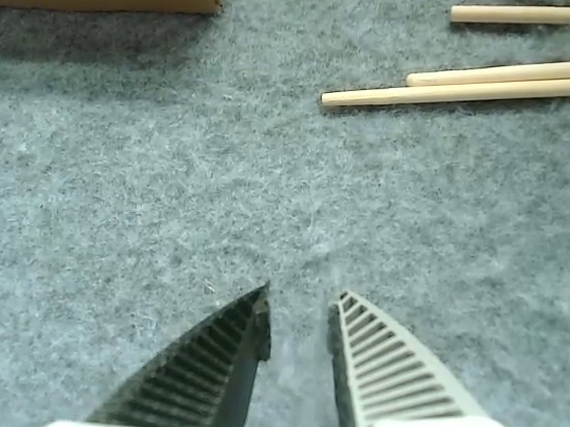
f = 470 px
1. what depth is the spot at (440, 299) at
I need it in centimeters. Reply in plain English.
The distance between the lens and the spot at (440, 299) is 14.8 cm.
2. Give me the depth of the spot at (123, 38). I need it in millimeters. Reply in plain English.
The distance from the camera to the spot at (123, 38) is 201 mm.
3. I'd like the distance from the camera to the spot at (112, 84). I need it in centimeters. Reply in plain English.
Seen from the camera, the spot at (112, 84) lies at a depth of 19.6 cm.
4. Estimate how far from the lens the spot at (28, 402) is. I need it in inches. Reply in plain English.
The spot at (28, 402) has a depth from the camera of 6.4 in.
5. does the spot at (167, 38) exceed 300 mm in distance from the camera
Nope
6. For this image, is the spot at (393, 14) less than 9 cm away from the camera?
Nope
